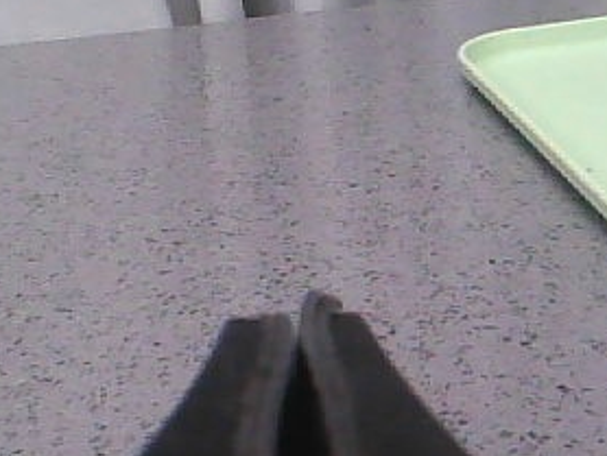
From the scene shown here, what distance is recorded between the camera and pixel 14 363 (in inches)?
12.22

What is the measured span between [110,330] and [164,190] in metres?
0.10

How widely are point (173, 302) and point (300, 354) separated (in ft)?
0.74

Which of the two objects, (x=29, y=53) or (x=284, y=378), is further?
(x=29, y=53)

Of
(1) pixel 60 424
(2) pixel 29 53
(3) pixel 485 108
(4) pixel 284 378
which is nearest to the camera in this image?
(4) pixel 284 378

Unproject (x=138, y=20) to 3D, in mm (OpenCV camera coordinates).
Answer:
(-100, -126, 640)

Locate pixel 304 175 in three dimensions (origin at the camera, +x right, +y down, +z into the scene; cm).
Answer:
(0.0, -2.0, 41.5)

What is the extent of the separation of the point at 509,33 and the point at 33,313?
0.931ft

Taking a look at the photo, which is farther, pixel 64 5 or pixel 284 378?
pixel 64 5

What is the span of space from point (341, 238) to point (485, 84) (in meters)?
0.13

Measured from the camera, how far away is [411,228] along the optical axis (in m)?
0.36

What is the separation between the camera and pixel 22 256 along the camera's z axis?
373 millimetres

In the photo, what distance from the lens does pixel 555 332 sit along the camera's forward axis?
0.30 metres

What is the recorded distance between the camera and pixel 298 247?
360 millimetres

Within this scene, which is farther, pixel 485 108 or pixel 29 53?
pixel 29 53

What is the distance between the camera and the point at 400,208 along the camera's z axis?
0.38 m

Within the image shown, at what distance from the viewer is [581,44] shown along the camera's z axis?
20.50 inches

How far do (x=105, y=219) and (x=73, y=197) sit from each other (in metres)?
0.03

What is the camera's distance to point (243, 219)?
0.38 m

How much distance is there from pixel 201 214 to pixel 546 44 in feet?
0.72

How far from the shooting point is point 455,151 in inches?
16.67

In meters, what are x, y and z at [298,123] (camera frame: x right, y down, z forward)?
(-0.002, -0.046, 0.469)

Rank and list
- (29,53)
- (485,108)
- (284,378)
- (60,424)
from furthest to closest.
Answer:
(29,53) > (485,108) > (60,424) > (284,378)
